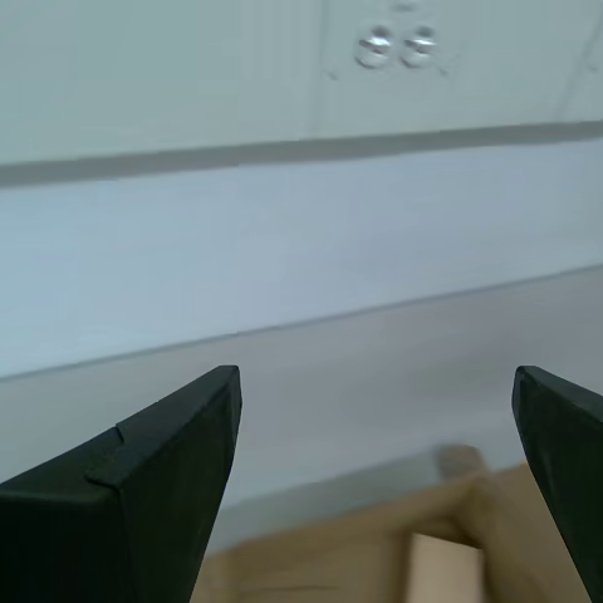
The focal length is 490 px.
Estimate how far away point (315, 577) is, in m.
0.45
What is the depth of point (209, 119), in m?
0.45
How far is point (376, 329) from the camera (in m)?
0.68
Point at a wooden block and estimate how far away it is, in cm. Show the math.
Position in the image: (446, 570)
Edge pixels: (408, 568), (481, 568)
Size in pixels = 481 − 408 = 73 px
Real size ≈ 6.5 cm
Distance from the camera = focal length × real size ÷ size in pixels = 490 × 6.5 ÷ 73 = 43.6 cm
